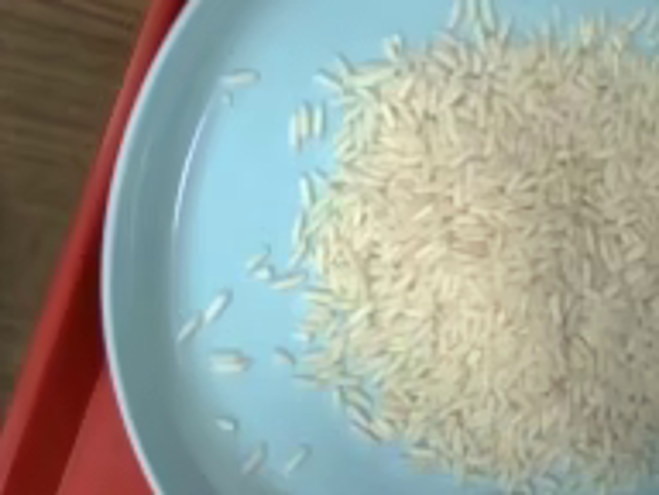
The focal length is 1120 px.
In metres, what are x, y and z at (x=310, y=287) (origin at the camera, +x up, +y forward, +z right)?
(-0.008, 0.225, -0.003)

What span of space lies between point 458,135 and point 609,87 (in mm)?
33

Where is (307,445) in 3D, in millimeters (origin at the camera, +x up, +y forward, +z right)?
(-41, 231, -4)

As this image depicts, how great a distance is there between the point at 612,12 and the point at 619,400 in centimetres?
8.2

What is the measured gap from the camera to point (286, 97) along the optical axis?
0.719 feet

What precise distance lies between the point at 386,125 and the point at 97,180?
2.20 inches

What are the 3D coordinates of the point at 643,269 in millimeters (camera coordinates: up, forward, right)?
(-5, 232, 67)

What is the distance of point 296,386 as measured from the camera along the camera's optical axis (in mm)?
229

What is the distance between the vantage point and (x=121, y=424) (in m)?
0.23

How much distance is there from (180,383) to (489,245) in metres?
0.07

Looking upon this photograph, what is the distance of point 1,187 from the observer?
22.3cm

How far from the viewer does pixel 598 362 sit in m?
0.23

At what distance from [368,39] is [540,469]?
0.10 m

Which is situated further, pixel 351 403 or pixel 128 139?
pixel 351 403

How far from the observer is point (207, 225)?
22.1 centimetres

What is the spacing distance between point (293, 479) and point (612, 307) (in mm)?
76

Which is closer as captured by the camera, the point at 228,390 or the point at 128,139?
the point at 128,139

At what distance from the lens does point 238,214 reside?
0.727 feet

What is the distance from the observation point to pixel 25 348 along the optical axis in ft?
0.75

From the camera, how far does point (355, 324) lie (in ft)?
0.75
